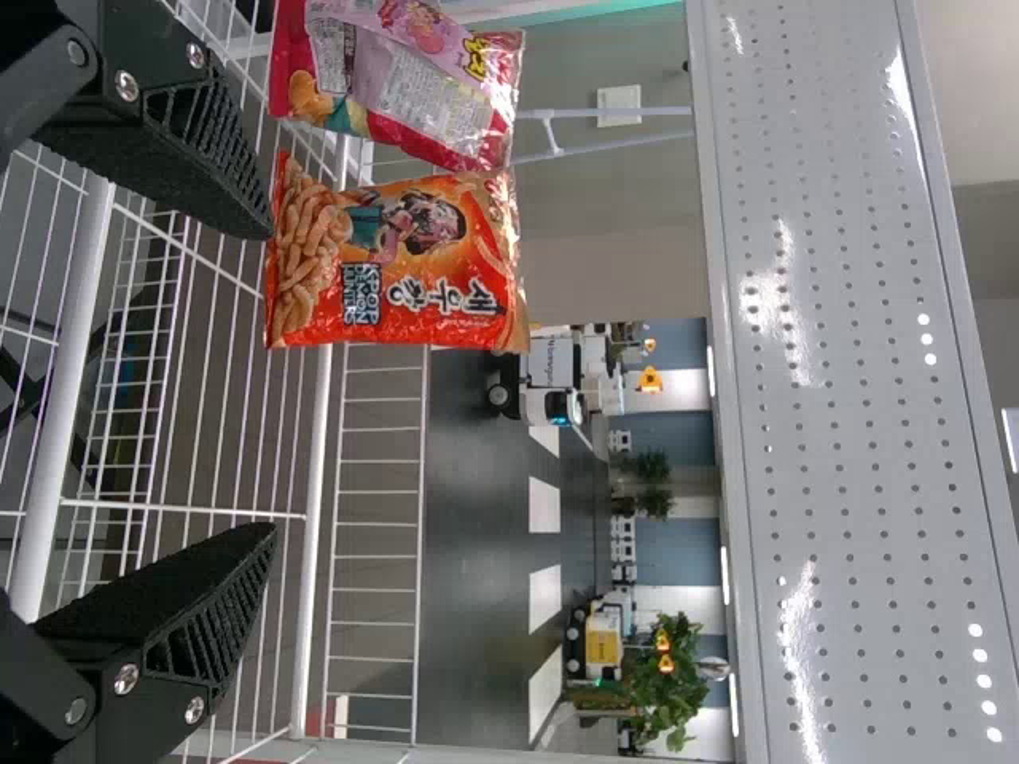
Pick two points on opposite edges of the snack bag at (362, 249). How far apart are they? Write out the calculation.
Physical size ≈ 20.4 cm
Edges: (268, 248), (518, 253)
Size in the image = sqrt((518 - 268)^2 + (253 - 248)^2) = 250 px
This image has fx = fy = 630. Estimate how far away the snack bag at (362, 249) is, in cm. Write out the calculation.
Distance = focal length * physical size / size in the image = 630 * 20.4 / 250 = 51.4 cm
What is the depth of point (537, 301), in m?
2.17
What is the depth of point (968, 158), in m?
1.46
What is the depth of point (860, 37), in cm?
54.3
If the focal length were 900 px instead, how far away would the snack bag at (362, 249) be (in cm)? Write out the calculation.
Distance = focal length * physical size / size in the image = 900 * 20.4 / 250 = 73.4 cm
